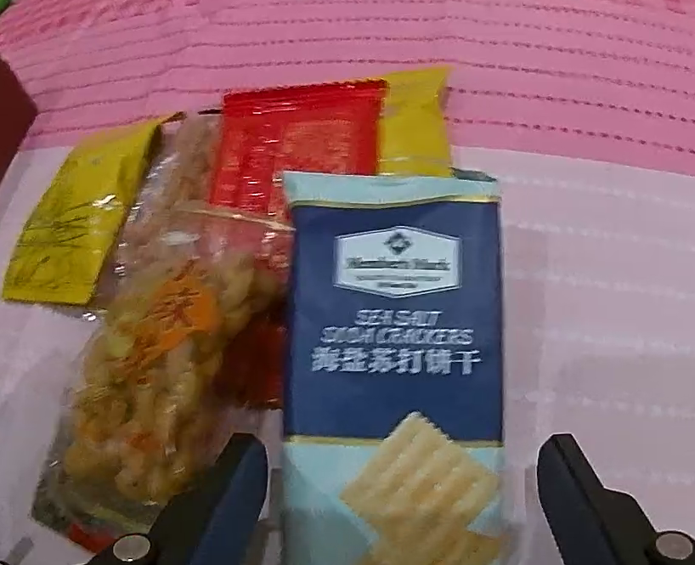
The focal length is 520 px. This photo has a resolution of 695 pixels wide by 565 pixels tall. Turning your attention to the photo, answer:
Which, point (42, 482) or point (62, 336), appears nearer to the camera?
point (42, 482)

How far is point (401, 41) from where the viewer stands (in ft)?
0.78

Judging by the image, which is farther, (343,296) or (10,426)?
(10,426)

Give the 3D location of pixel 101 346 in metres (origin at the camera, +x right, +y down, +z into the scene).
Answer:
(-0.065, 0.016, 0.126)

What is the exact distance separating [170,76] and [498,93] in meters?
0.17

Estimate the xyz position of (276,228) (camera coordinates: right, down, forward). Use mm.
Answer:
(-22, -16, 157)

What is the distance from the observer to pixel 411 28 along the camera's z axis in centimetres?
24.3

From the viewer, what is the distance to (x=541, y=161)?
18.3cm

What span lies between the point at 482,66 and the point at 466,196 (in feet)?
0.40

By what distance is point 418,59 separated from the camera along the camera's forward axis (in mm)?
227

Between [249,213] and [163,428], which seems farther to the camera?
[249,213]

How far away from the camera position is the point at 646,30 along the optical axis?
217mm

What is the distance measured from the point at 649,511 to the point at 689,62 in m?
0.21

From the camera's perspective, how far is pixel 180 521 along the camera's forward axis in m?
0.08

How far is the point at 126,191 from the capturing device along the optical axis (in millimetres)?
191

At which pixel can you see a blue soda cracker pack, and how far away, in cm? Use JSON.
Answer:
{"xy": [395, 325], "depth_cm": 12.0}

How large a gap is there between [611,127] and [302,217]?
0.449 ft

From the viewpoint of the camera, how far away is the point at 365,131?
0.552 feet
